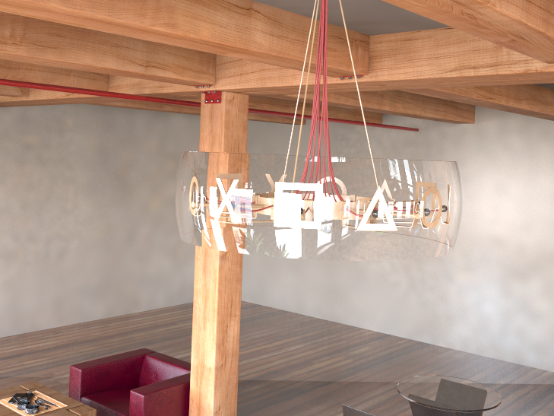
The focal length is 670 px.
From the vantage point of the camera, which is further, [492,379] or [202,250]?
[492,379]

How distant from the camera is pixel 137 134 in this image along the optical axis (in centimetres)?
1061

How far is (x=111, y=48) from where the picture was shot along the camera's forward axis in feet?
15.2

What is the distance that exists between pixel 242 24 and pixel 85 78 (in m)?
3.09

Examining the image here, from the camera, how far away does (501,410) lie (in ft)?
23.8

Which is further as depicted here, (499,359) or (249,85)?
(499,359)

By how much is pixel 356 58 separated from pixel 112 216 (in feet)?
22.5

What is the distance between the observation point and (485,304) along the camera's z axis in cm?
919

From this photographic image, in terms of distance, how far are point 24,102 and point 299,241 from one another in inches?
272

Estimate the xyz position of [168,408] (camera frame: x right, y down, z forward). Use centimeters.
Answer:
(-91, 166, 577)

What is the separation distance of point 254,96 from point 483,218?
361cm

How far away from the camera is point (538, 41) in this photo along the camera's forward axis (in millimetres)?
3040

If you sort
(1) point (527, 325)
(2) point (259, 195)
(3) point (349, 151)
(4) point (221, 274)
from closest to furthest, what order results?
(2) point (259, 195) < (4) point (221, 274) < (1) point (527, 325) < (3) point (349, 151)

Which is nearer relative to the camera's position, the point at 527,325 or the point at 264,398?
the point at 264,398

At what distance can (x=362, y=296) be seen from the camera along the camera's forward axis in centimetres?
1047

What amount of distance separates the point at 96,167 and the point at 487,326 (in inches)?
237

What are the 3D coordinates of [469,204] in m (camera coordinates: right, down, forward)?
(2.64, -0.05, 9.28)

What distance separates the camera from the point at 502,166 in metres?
8.95

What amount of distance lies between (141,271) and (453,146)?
5.23 m

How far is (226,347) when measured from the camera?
5.75m

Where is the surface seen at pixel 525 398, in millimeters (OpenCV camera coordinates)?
(2739, 2092, 7633)

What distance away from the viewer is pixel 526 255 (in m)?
8.81

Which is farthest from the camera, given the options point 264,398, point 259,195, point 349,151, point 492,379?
point 349,151
